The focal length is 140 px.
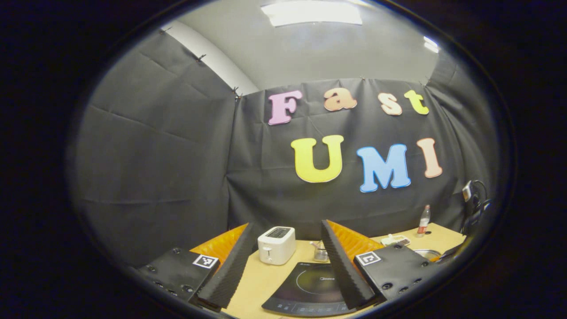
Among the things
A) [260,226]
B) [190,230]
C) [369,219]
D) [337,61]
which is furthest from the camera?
[337,61]

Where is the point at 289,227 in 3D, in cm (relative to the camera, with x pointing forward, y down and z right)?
(71.5, 42.4, 3.7)

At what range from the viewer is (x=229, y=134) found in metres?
1.09

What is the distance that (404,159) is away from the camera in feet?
2.29

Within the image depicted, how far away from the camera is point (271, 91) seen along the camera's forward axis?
121.0 cm

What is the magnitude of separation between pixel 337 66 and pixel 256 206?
8.868 feet

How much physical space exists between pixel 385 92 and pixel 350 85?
1.075ft

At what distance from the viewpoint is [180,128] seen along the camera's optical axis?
0.65 metres

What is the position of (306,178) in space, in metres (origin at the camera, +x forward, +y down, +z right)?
(0.887, 0.125, 0.149)

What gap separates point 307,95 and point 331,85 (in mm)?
262

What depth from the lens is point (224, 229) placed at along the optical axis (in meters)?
0.84

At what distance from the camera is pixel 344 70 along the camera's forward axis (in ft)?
6.20

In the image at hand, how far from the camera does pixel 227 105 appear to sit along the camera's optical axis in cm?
108.5

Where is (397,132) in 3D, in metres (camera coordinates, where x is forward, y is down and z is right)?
(0.751, -0.234, 0.814)

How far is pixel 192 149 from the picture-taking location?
73.2 centimetres

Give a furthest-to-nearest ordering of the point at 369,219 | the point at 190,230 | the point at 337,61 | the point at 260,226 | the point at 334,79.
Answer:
the point at 337,61
the point at 334,79
the point at 260,226
the point at 369,219
the point at 190,230

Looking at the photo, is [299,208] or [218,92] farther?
[218,92]

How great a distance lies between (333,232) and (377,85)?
1.41 meters

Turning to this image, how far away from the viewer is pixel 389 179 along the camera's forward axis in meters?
0.72

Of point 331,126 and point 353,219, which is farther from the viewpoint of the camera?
point 331,126

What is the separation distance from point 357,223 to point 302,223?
1.180 feet

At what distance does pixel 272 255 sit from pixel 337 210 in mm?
499

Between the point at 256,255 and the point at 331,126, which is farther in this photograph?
the point at 331,126
